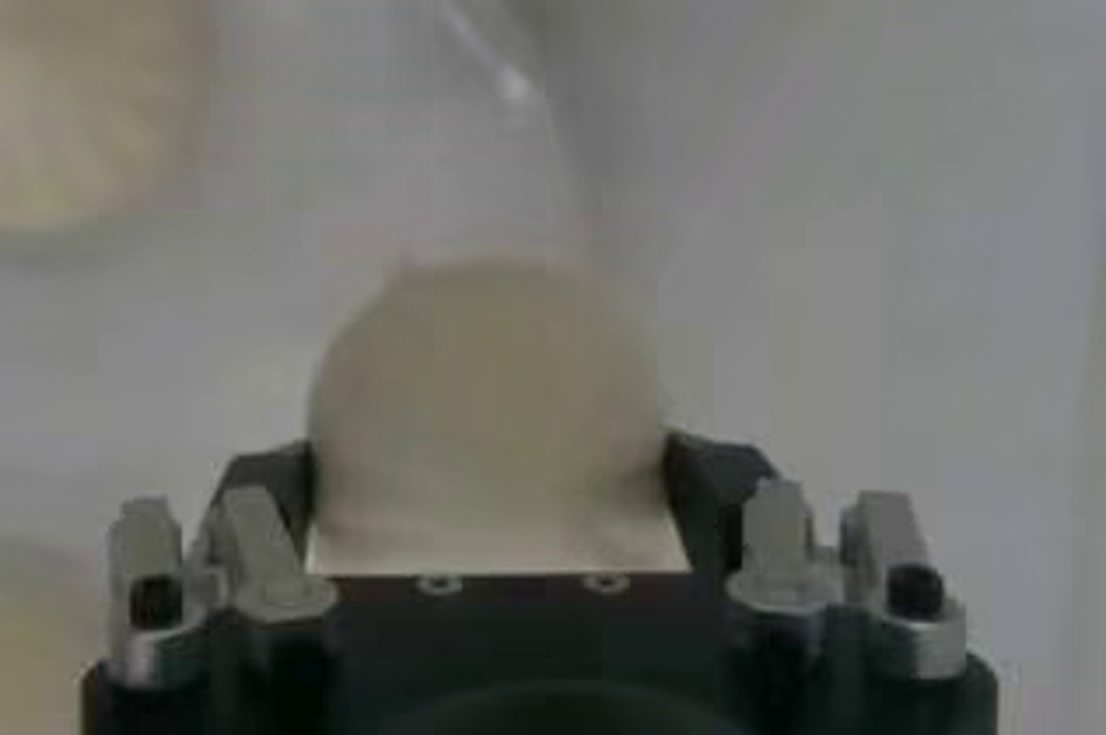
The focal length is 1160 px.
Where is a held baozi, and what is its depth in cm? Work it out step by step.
Pixel: (488, 411)
Endpoints: (311, 419), (664, 415)
Size in pixels = √((664 − 311)² + (419 − 415)²) = 353 px
True size ≈ 6.9 cm
Depth = focal length × true size / size in pixels = 1160 × 6.9 / 353 = 22.7 cm
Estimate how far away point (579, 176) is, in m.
0.320
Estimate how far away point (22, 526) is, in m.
0.270
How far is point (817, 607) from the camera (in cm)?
15.4
